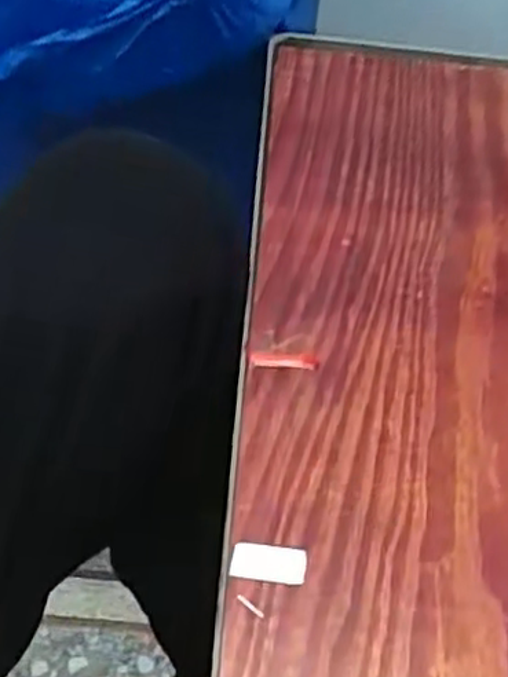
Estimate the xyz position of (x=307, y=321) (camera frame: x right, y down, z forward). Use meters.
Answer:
(0.030, -0.009, 0.463)

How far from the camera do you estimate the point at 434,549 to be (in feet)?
1.207

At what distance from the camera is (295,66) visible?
0.651m

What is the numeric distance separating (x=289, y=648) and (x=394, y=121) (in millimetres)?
383

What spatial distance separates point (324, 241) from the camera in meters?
0.513

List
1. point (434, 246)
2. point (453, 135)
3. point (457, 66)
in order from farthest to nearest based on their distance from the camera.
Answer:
1. point (457, 66)
2. point (453, 135)
3. point (434, 246)

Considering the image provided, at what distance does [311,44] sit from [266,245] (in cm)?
23.3

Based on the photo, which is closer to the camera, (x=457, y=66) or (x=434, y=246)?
(x=434, y=246)

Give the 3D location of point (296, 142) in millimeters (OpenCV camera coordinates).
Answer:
(30, -131, 589)

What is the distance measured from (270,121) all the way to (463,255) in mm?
184

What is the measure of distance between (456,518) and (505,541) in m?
0.025

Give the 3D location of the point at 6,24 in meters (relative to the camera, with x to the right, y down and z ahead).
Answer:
(-0.178, -0.226, 0.659)

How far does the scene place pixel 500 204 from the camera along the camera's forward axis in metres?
0.540

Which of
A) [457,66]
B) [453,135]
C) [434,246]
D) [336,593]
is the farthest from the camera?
[457,66]

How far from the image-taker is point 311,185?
1.801 feet

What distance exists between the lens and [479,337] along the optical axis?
1.513 feet

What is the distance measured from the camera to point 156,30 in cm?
61.8

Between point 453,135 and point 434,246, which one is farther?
point 453,135

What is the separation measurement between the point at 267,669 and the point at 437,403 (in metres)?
0.166

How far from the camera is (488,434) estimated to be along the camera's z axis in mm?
418

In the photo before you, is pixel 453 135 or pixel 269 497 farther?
pixel 453 135

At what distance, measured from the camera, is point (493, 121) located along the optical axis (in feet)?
1.952

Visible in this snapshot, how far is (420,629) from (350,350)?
0.162 m
